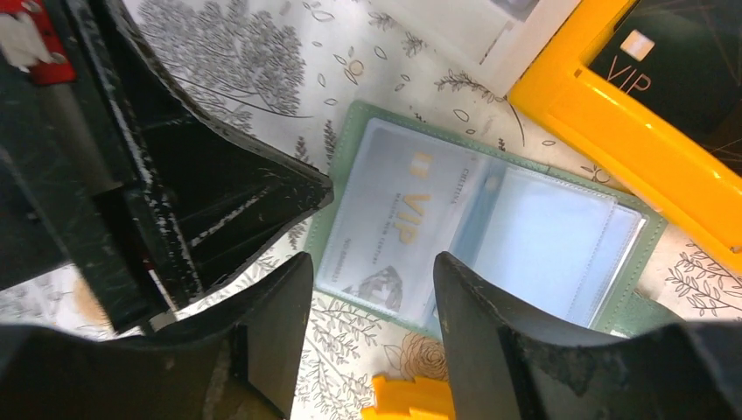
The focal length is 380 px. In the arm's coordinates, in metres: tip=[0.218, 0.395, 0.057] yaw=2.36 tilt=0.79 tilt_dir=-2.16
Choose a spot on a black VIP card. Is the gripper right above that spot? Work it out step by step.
Black VIP card: at (668, 59)
Where the gripper would land: (390, 240)
Error right in the picture: about 0.121 m
Error up in the picture: about 0.082 m
Picture right, in the arm's axes = (cos(yaw), sin(yaw)) = (cos(2.36), sin(2.36)) = (-0.710, 0.704)
Picture up, in the arm's axes = (-sin(yaw), cos(yaw)) = (-0.704, -0.710)
Move = error right * picture right + error up * picture up = 0.121 * (-0.710, 0.704) + 0.082 * (-0.704, -0.710) = (-0.144, 0.027) m
Target = tip + move = (0.218, 0.395) + (-0.144, 0.027) = (0.074, 0.422) m
Length of the move = sqrt((-0.144)^2 + 0.027^2) = 0.147 m
Lined up (within 0.02 m)? 0.147 >= 0.02, so no
